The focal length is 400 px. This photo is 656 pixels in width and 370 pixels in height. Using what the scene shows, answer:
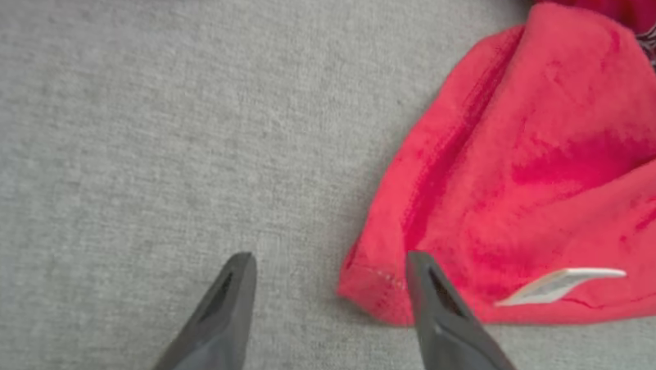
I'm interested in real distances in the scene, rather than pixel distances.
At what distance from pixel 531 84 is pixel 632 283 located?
10.0 cm

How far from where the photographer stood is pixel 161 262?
0.112 meters

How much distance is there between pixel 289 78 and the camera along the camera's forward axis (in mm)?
152

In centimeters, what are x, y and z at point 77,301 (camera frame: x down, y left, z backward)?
(3.0, 6.5, -10.1)

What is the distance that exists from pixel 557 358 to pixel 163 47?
0.602 feet

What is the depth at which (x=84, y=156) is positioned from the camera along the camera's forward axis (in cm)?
11.6

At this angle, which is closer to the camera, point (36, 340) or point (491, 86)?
point (36, 340)

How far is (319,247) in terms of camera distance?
0.130 m

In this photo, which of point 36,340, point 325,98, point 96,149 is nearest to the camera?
point 36,340

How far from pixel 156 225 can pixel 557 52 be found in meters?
0.177

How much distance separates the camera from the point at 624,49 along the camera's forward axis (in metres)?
0.185

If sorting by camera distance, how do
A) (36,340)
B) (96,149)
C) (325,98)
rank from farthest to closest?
1. (325,98)
2. (96,149)
3. (36,340)

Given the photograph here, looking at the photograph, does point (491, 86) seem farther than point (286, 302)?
Yes

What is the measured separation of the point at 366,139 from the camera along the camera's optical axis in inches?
6.05

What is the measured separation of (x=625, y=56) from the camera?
184 mm

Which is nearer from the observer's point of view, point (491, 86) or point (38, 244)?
point (38, 244)

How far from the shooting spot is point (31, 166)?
0.110m

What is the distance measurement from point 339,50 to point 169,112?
73 millimetres

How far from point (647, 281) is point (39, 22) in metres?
0.256

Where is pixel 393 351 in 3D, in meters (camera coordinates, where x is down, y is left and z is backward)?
(0.054, -0.021, -0.124)

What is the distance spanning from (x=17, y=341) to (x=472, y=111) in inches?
6.58

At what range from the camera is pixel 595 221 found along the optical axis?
17.1cm

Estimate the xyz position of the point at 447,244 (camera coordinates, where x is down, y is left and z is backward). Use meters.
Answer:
(0.020, -0.041, -0.135)
